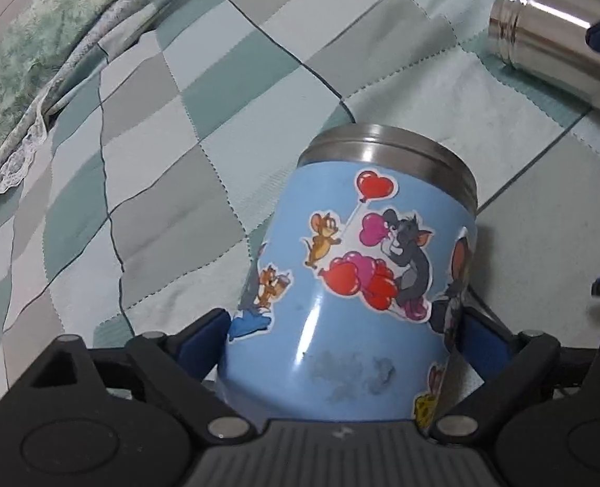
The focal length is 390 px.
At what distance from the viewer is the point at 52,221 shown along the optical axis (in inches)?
14.15

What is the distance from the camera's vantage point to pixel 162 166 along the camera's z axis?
30.5cm

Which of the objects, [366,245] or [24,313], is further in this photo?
[24,313]

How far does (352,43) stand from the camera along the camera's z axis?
10.48 inches

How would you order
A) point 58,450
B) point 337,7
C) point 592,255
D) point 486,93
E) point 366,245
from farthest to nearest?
point 337,7, point 486,93, point 592,255, point 366,245, point 58,450

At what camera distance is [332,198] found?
12.1cm

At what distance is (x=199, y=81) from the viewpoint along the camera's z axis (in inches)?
13.59

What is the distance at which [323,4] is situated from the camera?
1.022 ft

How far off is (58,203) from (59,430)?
390mm

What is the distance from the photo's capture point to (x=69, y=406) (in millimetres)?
62

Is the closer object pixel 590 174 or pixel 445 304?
pixel 445 304

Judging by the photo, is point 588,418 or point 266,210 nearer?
point 588,418

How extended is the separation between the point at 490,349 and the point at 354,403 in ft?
0.153

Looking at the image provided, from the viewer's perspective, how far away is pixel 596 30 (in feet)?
0.368

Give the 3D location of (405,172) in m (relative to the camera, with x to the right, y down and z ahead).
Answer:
(0.033, -0.022, 0.119)

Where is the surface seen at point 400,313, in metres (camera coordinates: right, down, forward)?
(0.029, 0.021, 0.109)

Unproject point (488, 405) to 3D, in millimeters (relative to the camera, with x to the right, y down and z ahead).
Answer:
(35, 32, 65)

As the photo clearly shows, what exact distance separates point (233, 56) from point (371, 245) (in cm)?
29.9

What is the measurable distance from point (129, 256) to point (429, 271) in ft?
0.751

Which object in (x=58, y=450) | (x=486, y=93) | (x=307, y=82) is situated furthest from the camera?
(x=307, y=82)

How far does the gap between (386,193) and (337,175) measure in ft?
0.056

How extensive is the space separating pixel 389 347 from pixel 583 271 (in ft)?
0.351

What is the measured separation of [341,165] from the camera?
124 mm
